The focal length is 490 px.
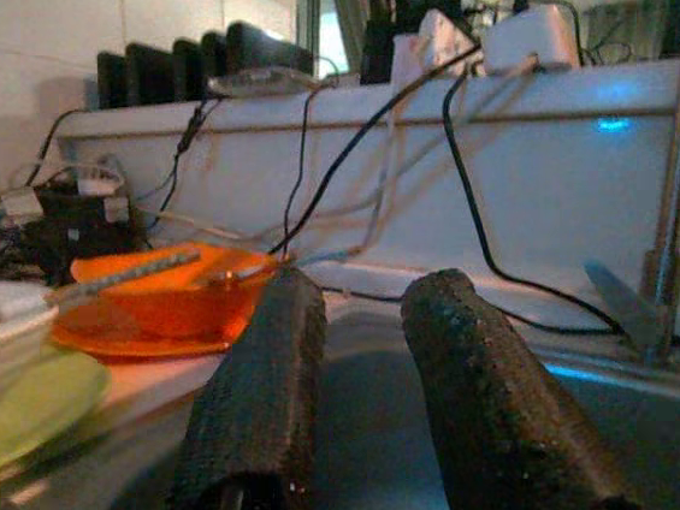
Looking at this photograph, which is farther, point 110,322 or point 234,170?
point 234,170

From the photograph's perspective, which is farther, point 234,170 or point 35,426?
point 234,170

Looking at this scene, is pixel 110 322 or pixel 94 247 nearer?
pixel 110 322

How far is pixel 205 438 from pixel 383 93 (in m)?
0.478

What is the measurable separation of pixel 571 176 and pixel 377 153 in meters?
0.194

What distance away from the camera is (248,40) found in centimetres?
66.5

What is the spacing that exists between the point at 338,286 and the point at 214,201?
0.226 metres

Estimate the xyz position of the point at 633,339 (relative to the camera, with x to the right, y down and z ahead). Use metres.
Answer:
(0.222, 0.064, 0.370)

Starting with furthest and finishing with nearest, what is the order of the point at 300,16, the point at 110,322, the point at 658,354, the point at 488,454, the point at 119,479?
the point at 300,16 > the point at 110,322 > the point at 658,354 > the point at 119,479 > the point at 488,454

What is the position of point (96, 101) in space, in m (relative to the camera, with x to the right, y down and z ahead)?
(-0.442, -0.278, 0.867)

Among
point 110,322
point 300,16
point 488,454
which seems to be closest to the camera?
point 488,454

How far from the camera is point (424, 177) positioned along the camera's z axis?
507 mm

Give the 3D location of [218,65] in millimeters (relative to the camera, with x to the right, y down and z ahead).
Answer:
(-177, -275, 700)

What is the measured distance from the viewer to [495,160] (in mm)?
464

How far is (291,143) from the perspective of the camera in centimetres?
58.0

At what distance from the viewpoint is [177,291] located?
0.365m

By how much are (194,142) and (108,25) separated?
0.392m

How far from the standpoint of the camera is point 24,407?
0.889ft

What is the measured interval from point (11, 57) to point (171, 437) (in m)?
0.760

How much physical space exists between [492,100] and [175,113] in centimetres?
43.1

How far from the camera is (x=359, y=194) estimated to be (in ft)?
1.785

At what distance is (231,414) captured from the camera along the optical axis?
61 mm

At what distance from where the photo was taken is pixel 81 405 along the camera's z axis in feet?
0.887
